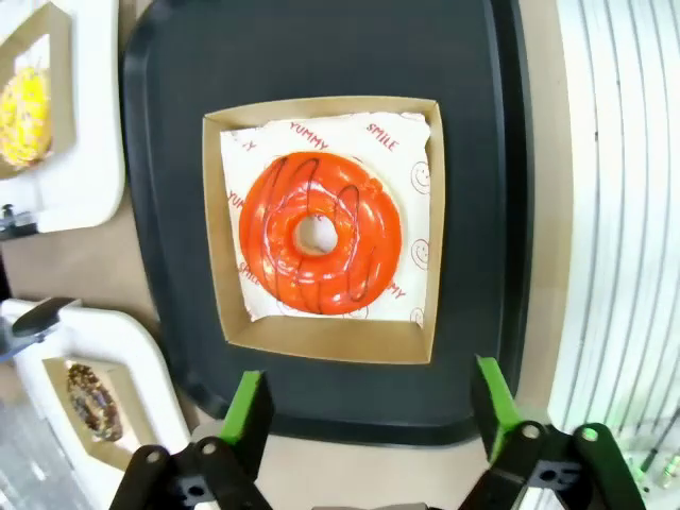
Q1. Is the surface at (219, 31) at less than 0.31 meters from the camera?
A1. yep

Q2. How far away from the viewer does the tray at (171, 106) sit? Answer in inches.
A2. 9 inches

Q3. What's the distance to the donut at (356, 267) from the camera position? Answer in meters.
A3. 0.21 meters

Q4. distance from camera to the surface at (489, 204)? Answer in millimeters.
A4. 213 millimeters

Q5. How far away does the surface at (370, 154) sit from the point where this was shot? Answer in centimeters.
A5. 21 centimeters

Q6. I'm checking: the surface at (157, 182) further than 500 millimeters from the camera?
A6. nope

